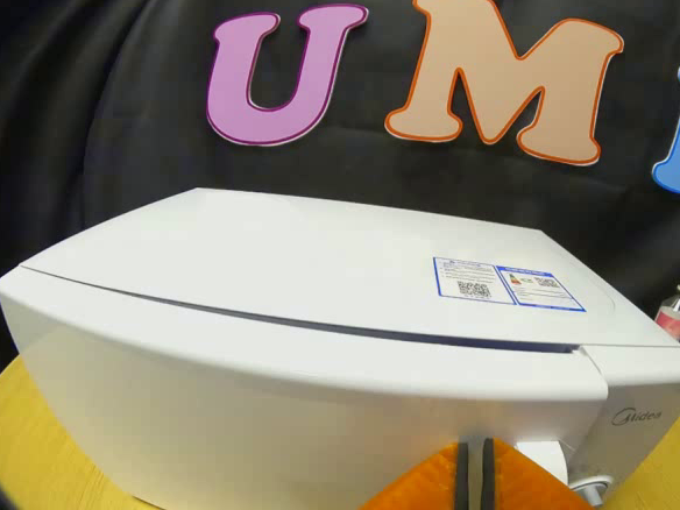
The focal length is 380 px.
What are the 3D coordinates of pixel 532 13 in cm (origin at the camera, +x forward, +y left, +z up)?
(41.1, -24.6, 44.6)

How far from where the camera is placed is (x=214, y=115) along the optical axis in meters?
0.614

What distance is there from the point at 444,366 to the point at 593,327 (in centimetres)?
9.0

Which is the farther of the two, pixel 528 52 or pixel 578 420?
pixel 528 52

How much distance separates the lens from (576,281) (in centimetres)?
21.0

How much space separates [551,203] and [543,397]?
1.608 feet

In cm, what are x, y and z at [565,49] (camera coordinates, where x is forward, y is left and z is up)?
(41.4, -30.2, 37.7)

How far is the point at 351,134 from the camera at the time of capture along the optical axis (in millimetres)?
550

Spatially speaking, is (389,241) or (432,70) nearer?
(389,241)

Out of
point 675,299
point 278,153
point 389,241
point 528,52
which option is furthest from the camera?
point 278,153

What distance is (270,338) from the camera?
13.6 cm

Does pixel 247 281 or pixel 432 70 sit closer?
pixel 247 281

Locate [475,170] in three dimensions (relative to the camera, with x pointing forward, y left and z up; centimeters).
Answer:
(51.6, -19.5, 14.7)

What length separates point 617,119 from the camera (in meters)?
0.425

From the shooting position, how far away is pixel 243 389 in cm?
12.6

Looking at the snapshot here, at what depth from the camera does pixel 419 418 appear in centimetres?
11.8

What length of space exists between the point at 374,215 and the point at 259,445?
0.795 feet

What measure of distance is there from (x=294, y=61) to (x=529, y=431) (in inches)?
25.15

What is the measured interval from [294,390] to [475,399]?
0.209 feet

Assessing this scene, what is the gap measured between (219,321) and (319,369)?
50 mm

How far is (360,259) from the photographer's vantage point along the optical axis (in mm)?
221

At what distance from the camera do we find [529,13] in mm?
412

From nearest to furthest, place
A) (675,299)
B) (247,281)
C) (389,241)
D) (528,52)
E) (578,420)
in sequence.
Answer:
(578,420) < (247,281) < (389,241) < (675,299) < (528,52)
